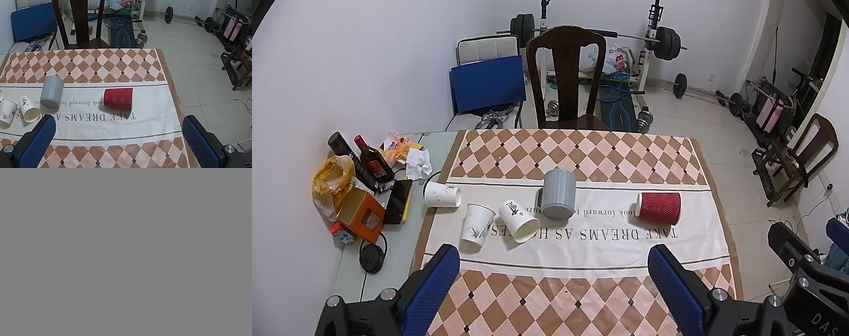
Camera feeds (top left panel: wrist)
1. teleop here, will the red ribbed cup at [117, 99] fit between the pads at 0.2 m open?
yes
2. Kindly provide the distance between the grey ribbed mug at [52, 92] and the red ribbed cup at [117, 99]. Reply in plain English.
About 0.217 m apart.
3. Please tell me the depth of the grey ribbed mug at [52, 92] as seen from the camera. Reply in plain English.
Maybe 0.464 m.
